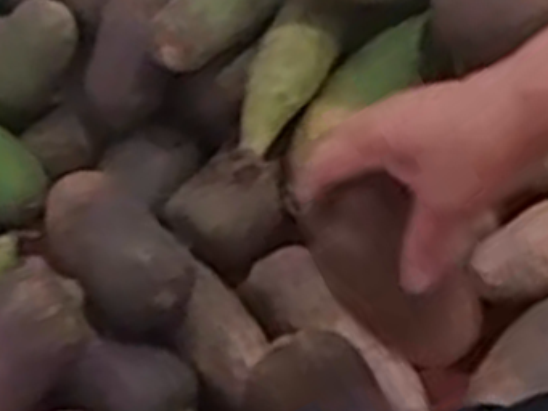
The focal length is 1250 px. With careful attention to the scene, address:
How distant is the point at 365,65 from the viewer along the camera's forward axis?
901 mm

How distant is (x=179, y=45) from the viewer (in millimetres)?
869

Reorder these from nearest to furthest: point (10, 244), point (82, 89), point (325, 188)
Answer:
point (325, 188), point (10, 244), point (82, 89)

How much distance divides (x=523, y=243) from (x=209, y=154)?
26.7cm

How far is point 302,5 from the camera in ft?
2.944

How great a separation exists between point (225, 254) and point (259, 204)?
0.139ft

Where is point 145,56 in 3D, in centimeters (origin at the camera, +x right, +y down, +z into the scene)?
(-9.2, -10.6, 89.2)

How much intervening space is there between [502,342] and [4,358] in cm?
30.2

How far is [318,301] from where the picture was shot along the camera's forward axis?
79.3cm

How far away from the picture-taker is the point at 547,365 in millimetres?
746

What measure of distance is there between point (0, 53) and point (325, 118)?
0.808 ft

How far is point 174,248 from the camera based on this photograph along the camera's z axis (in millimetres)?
784

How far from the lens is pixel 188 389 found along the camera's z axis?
30.87 inches

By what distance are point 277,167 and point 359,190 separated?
0.273m

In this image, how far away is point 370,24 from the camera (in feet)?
2.985

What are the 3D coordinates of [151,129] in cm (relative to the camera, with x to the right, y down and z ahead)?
(-8.8, -5.5, 90.4)

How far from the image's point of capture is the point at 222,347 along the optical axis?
31.78 inches

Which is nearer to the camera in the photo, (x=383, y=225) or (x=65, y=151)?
(x=383, y=225)

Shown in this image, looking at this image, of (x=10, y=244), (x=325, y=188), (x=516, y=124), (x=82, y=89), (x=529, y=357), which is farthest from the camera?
(x=82, y=89)

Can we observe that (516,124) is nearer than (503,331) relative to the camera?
Yes

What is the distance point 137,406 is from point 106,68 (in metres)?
0.275

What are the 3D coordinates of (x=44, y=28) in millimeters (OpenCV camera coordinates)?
(-167, -129, 909)

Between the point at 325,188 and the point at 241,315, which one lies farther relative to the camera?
the point at 241,315
